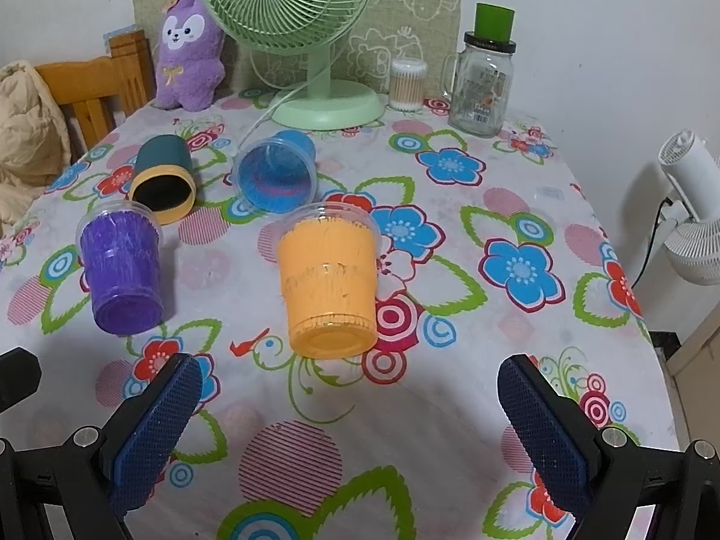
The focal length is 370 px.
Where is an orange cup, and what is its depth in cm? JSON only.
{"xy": [328, 284], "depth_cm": 20.8}
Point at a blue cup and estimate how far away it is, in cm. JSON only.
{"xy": [277, 176], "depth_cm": 37.7}
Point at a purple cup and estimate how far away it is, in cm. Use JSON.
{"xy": [125, 263], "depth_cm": 21.9}
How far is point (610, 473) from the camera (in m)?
0.05
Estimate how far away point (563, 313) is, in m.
0.26
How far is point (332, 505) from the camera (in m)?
0.17
